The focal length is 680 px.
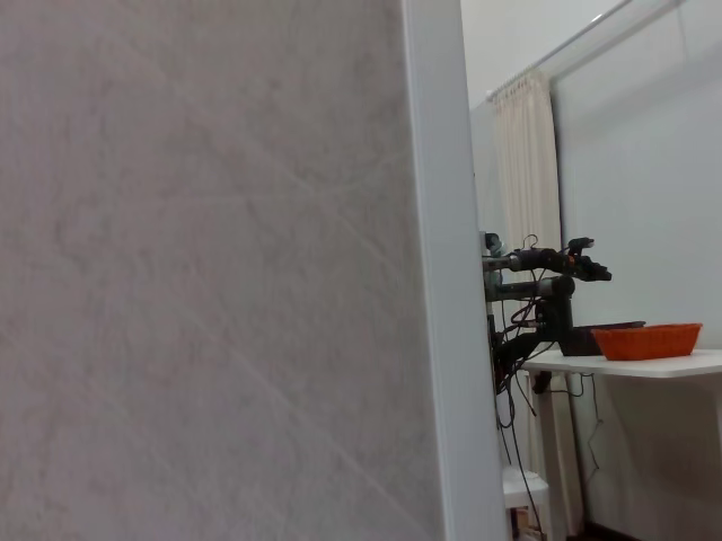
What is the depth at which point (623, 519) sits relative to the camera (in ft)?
10.29

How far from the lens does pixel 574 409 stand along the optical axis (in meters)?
3.44

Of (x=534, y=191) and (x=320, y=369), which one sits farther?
(x=534, y=191)

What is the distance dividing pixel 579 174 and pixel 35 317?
3.15 m

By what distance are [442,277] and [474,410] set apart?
13.7 centimetres

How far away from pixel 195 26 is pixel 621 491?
10.108 ft

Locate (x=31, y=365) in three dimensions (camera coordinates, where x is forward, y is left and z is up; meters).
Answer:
(0.586, 0.287, -0.080)

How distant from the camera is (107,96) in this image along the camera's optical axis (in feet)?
2.02

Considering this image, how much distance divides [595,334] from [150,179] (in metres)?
2.03

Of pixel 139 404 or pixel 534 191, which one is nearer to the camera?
pixel 139 404

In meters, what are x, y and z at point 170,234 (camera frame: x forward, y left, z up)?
(0.627, 0.180, 0.034)

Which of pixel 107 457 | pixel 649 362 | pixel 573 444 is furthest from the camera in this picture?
pixel 573 444

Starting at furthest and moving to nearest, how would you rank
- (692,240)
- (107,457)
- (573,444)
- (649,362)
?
(573,444) > (692,240) > (649,362) > (107,457)

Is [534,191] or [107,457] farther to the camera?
[534,191]

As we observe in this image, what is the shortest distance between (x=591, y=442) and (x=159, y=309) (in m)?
3.11

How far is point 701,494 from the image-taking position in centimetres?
265.9

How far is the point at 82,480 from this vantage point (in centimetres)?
59.1

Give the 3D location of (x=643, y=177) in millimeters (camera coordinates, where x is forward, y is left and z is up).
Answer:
(2949, -1178, 405)

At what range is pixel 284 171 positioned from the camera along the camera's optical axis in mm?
662

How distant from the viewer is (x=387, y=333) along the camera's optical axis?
2.223 ft

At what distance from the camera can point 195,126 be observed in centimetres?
63.9

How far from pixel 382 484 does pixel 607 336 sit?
1833 mm

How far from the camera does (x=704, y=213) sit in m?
2.62
